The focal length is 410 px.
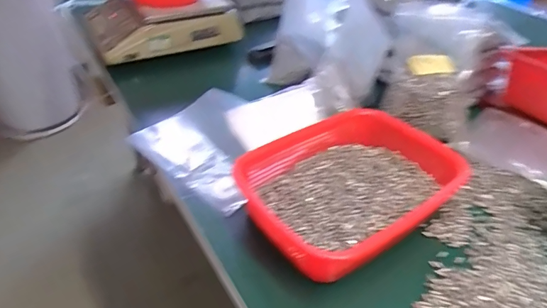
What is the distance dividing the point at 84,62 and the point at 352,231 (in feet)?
6.86

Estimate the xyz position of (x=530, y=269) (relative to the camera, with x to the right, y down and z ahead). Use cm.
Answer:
(30.9, 13.8, 50.0)

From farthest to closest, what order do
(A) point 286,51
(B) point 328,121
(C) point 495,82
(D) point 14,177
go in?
(D) point 14,177 → (A) point 286,51 → (C) point 495,82 → (B) point 328,121

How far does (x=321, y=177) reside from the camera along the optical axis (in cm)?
58.1

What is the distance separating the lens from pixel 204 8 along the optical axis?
0.95m

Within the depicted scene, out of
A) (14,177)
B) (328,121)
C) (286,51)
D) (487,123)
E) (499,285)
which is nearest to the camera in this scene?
(499,285)

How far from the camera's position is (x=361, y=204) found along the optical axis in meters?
0.55

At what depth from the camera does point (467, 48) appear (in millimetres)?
647

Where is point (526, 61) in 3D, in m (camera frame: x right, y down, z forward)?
(0.465, -0.172, 0.747)

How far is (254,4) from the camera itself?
1.15 metres

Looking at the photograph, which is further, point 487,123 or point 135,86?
point 135,86

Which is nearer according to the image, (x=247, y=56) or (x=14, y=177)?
(x=247, y=56)

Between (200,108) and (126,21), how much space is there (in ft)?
1.11

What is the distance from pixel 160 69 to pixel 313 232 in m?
0.61

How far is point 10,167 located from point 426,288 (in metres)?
2.34

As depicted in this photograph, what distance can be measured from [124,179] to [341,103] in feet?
4.72

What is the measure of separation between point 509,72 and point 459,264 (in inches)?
17.24

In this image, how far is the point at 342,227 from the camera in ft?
1.69

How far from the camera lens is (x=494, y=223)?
560 mm

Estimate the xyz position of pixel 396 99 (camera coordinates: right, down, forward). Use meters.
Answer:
(0.207, -0.094, 0.685)

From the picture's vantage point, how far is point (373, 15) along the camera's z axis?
29.75 inches

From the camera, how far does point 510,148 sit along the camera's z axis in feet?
2.21
